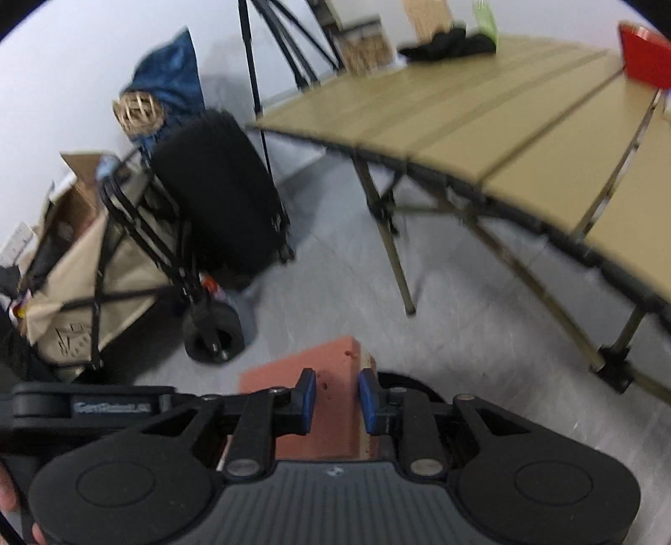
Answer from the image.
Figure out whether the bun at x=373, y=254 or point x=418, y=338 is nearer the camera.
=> No bun in view, so I can't say.
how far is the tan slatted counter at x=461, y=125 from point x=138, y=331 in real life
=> 1401 millimeters
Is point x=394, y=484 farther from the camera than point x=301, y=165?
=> No
